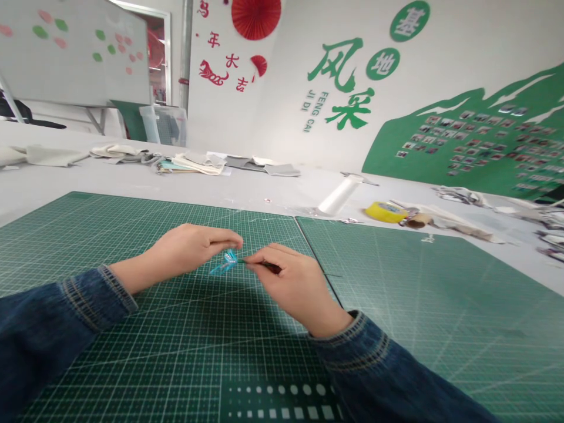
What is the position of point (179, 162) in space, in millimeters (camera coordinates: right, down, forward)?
(-428, -275, 685)

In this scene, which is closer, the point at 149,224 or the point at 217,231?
the point at 217,231

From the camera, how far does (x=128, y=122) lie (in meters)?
1.685

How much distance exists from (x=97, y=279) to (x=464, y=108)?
4.726 metres

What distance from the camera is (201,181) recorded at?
0.628m

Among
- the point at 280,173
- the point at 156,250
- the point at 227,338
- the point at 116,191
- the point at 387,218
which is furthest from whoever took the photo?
the point at 280,173

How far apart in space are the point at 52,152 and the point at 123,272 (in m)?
0.871

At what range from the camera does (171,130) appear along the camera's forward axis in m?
2.068

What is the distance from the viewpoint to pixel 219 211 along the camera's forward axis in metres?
0.477

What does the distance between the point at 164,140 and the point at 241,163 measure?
1970 millimetres

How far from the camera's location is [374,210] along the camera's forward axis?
0.775m

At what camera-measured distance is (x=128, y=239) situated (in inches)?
11.60

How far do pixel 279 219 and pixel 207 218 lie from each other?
206 millimetres

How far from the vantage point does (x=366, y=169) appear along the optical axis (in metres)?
4.248

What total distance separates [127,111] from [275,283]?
2.539 meters

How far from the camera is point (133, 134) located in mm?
1811

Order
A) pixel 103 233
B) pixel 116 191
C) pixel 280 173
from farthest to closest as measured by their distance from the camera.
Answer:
pixel 280 173, pixel 116 191, pixel 103 233

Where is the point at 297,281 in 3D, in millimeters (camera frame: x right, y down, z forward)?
(15, 104, 214)

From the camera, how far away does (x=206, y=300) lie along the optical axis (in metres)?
0.250

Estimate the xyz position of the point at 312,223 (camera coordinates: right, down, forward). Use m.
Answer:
(0.084, 0.046, 0.576)

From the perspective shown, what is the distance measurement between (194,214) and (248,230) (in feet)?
0.498

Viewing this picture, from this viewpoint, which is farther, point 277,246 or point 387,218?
point 387,218

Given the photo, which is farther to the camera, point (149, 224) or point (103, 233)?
point (149, 224)
